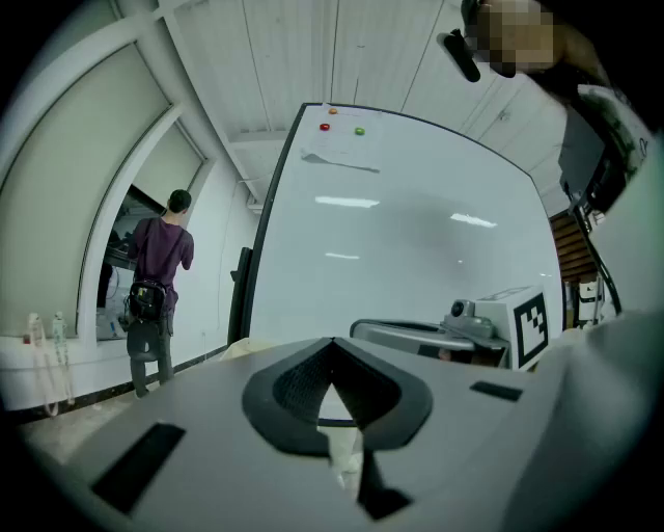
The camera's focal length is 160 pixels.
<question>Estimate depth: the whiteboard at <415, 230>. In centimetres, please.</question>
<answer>Approximately 30.6 cm</answer>
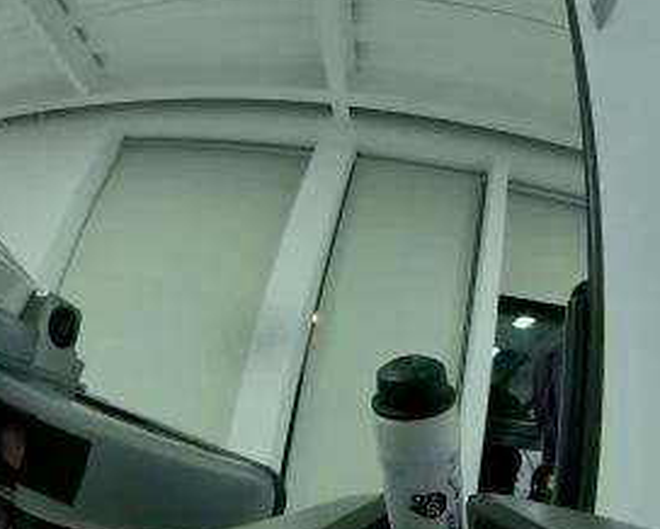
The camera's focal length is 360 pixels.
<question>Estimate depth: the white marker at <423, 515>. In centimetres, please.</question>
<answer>Approximately 6.9 cm</answer>
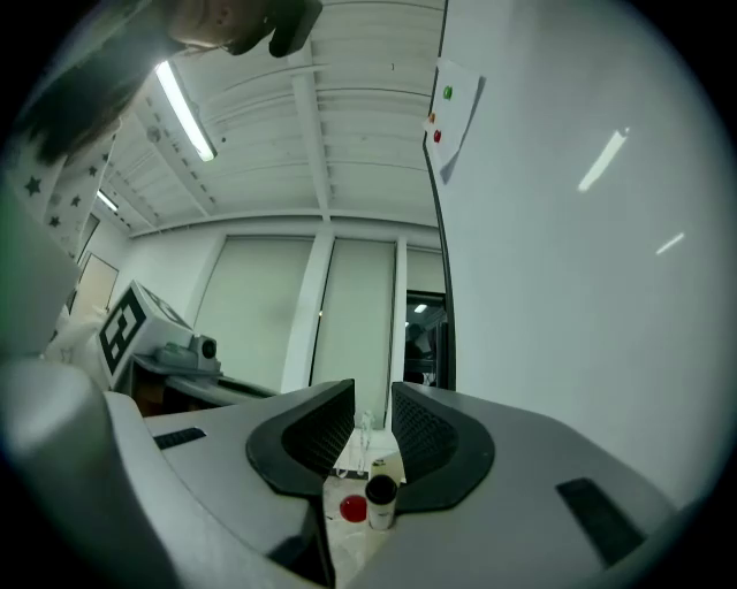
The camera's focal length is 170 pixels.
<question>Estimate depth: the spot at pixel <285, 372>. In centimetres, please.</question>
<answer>Approximately 151.2 cm</answer>
